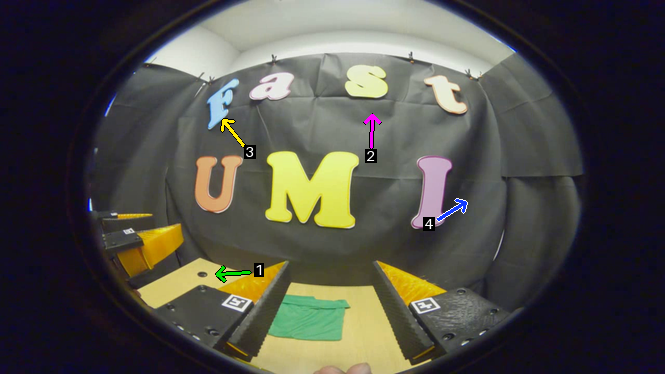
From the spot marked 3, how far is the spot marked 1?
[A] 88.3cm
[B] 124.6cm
[A]

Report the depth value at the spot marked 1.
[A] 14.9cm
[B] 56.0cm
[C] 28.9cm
[B]

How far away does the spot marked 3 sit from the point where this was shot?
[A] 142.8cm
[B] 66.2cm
[B]

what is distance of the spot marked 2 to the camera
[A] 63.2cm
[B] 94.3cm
[A]

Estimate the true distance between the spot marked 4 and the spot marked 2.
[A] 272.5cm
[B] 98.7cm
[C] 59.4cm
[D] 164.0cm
[C]

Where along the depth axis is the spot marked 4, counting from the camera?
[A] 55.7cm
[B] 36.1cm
[A]

